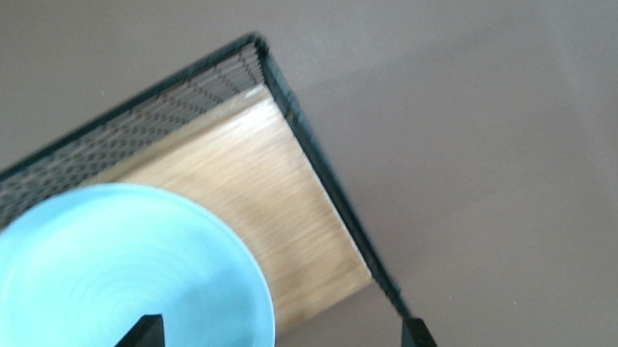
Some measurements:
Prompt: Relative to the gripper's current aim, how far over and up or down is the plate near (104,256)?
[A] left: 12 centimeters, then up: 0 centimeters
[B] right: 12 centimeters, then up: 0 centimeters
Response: A

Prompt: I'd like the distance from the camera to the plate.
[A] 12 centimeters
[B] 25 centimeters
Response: B

